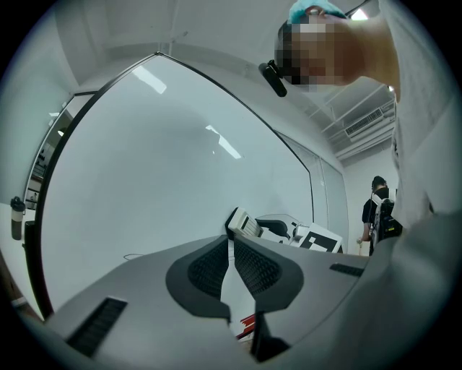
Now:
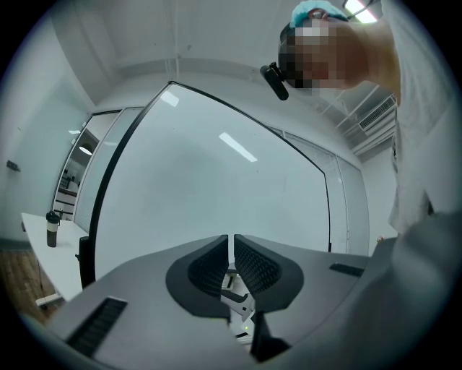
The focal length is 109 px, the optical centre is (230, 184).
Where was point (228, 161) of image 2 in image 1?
[211, 141]
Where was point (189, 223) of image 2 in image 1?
[154, 214]
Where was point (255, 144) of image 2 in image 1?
[243, 129]
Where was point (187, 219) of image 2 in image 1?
[151, 208]
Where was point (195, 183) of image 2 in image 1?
[166, 162]
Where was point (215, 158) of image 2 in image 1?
[195, 135]
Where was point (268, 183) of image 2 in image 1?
[256, 173]
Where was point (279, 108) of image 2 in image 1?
[270, 107]
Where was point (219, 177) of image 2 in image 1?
[198, 158]
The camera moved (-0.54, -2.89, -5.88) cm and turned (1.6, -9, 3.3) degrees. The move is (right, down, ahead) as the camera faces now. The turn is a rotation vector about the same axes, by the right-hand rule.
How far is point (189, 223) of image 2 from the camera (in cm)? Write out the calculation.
Match in image 1: (154, 214)
Lens distortion: too large to triangulate
Depth by eye: about 23.9 cm
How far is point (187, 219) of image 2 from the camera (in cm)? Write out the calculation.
Match in image 1: (151, 208)
Lens distortion: too large to triangulate
Depth by eye: about 23.9 cm
